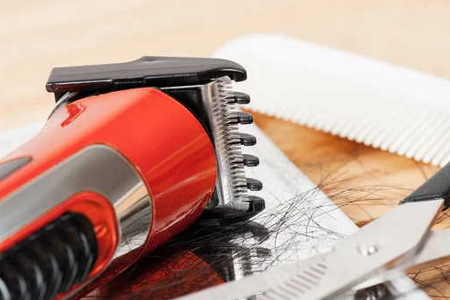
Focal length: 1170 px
Operator: How far back from the lens is the metal blade teeth at pixel (x=233, y=140)? (in millimetres)
Robot: 342 millimetres
Operator: What depth does the camera see the black top cover of clipper at? (in millimetres)
Robot: 343 millimetres
Operator: What length does the metal blade teeth at pixel (x=233, y=140) have? (in millimetres)
Robot: 38 millimetres
Operator: Please, the length of the black top cover of clipper? (in millimetres)
Robot: 58 millimetres
